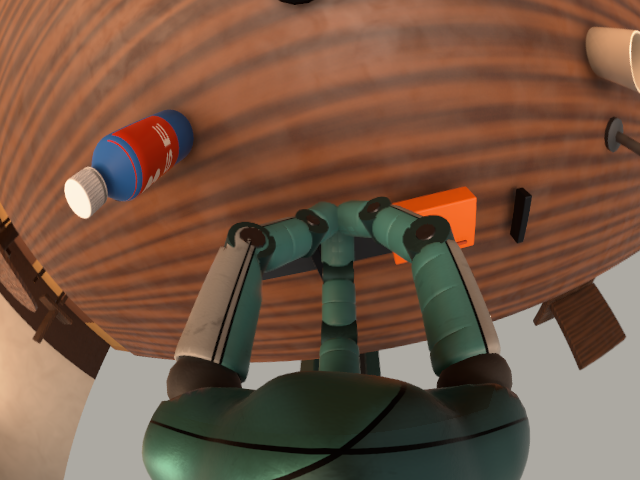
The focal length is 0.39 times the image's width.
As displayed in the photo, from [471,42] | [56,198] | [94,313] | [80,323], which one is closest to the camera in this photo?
[471,42]

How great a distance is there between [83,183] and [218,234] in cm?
20.0

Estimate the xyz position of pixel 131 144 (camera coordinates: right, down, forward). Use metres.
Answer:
(-0.139, -0.070, 0.137)

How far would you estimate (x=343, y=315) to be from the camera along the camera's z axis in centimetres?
12.2

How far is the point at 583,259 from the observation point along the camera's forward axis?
305 mm

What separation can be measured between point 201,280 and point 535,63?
0.53 metres

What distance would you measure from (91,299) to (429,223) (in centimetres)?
77.8

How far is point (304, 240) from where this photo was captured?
10.4 centimetres

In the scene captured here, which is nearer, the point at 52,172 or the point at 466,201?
the point at 466,201

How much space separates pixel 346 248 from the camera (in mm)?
135

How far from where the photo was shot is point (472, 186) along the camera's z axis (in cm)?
24.4

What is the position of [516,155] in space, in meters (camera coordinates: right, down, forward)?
(0.227, -0.098, 0.213)

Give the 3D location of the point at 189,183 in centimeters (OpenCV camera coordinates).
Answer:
(-15.2, -6.6, 25.7)

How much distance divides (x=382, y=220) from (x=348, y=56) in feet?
0.55

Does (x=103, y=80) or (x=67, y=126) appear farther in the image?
(x=67, y=126)

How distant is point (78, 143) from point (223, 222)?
0.26 m

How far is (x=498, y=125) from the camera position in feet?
0.64

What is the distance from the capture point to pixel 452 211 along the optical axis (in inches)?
8.14

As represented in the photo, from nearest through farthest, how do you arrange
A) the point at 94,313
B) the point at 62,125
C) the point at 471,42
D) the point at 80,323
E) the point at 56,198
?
the point at 471,42 → the point at 62,125 → the point at 56,198 → the point at 94,313 → the point at 80,323

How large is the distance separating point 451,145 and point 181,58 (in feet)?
0.94

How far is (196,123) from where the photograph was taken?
21.4 cm

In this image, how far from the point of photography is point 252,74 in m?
0.19

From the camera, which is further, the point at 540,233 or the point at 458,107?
the point at 540,233
